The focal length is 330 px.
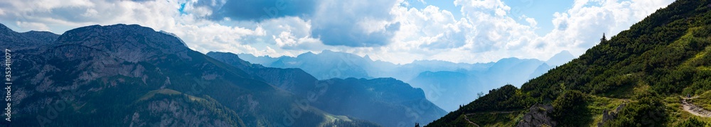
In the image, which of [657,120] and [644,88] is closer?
[657,120]

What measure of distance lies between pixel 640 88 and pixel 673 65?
39.4 ft

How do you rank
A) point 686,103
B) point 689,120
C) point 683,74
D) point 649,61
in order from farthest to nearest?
point 649,61 → point 683,74 → point 686,103 → point 689,120

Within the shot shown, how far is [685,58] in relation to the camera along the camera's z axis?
72.8 m

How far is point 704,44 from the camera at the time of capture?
7494cm

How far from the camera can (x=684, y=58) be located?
7331 cm

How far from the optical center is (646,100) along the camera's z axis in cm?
5000

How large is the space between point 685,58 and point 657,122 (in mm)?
41382

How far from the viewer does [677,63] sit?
71.2 meters

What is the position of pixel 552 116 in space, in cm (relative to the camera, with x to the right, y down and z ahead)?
(4008, 1080, 6738)

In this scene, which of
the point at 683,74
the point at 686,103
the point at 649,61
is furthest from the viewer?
the point at 649,61

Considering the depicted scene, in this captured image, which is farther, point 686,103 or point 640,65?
point 640,65

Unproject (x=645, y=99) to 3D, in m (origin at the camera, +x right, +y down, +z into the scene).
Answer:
(44.16, 5.47, 50.38)

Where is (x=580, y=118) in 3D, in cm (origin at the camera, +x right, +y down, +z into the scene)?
(4417, 1068, 6488)

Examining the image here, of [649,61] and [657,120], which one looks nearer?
[657,120]

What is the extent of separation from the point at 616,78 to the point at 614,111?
69.0 ft

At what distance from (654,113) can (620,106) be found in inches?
355

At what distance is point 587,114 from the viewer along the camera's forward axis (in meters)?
65.2

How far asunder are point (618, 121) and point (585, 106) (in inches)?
883

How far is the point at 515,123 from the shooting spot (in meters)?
77.8

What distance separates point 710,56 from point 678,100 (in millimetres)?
22547

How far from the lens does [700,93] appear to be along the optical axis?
53.8 m

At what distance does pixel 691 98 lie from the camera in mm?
53125
